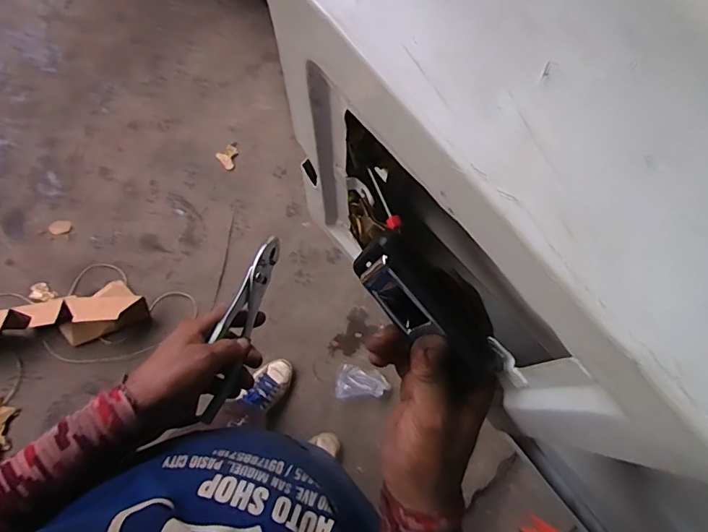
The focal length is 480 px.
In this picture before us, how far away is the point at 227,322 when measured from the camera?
47.8 centimetres

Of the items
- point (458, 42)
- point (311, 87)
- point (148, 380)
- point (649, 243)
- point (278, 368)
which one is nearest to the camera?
point (649, 243)

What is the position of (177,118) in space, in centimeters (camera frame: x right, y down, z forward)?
(-61.7, -51.6, 166.2)

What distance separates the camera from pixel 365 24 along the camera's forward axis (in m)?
0.173

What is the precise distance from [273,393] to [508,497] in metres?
0.714

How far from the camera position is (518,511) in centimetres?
129.1

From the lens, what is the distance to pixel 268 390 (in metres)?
1.349

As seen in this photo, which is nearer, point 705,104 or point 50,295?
point 705,104

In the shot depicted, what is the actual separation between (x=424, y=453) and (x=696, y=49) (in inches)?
9.50

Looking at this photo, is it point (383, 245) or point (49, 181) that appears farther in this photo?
point (49, 181)

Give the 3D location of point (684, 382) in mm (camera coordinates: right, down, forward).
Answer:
(98, 34, 141)

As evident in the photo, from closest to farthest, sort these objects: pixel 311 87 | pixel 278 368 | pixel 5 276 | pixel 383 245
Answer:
1. pixel 311 87
2. pixel 383 245
3. pixel 278 368
4. pixel 5 276

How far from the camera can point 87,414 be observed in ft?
1.253

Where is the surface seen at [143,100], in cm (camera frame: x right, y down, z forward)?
(-73.3, -57.7, 165.7)

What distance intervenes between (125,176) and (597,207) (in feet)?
5.572

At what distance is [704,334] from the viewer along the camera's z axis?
14.3cm

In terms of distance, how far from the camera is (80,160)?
1584 millimetres

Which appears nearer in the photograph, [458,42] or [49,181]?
[458,42]

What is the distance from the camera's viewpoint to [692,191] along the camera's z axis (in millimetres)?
154

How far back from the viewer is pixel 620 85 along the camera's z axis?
165 mm

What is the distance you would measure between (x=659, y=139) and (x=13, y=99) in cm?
209.5

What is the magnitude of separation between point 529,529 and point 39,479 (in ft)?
4.086

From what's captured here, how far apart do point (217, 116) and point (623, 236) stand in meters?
1.690
